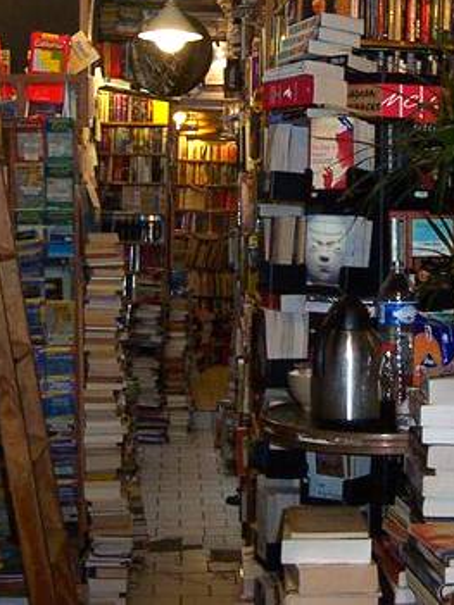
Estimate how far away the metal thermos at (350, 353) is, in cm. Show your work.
Opposite edges: (348, 295), (347, 427)
Real span across the view ≈ 31.3 cm
Span in the image = sqrt((348 - 347)^2 + (427 - 295)^2) = 132 px
Focal length ≈ 1130 px
Distance from the camera = focal length * real span / span in the image = 1130 * 31.3 / 132 = 267.9 cm
